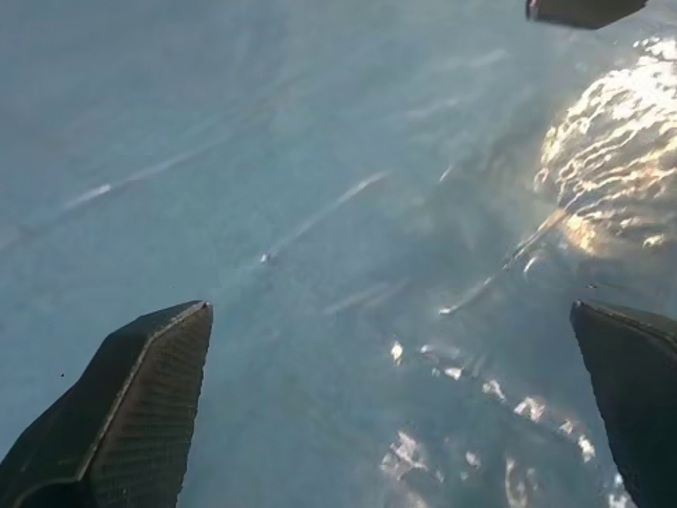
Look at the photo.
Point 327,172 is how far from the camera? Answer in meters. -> Looks like 0.21 m.
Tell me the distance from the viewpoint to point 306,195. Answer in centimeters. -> About 20 cm from the camera.
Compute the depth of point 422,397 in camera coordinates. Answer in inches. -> The depth is 6 in.
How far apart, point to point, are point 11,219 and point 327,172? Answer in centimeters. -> Around 11 cm, point to point.
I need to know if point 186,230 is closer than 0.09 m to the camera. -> No
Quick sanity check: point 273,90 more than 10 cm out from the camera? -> Yes
